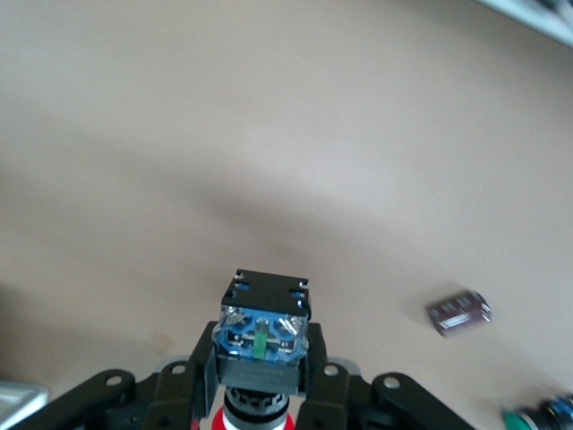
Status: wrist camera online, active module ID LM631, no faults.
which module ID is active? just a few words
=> LM631
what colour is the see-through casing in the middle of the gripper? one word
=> Blue
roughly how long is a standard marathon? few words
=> About 42.2 km
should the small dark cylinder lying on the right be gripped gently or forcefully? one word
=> Gently
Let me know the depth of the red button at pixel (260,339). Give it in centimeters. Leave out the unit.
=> 12.7
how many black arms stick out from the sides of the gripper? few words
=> Two arms
